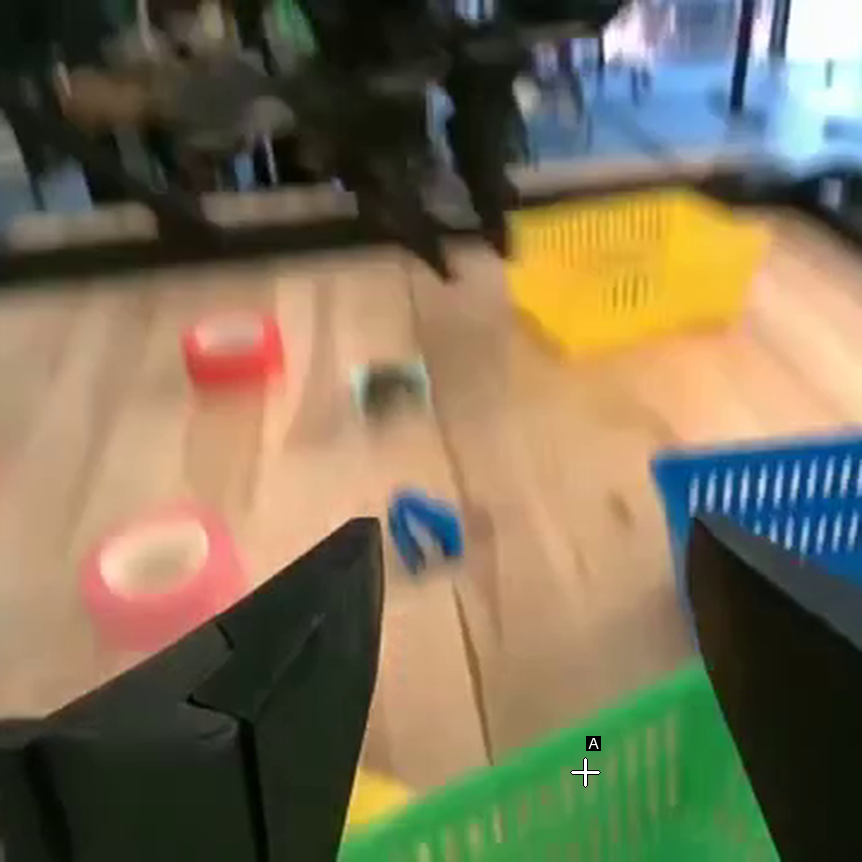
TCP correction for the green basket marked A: 16 mm to the right, then 97 mm down
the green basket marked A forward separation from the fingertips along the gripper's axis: 61 mm
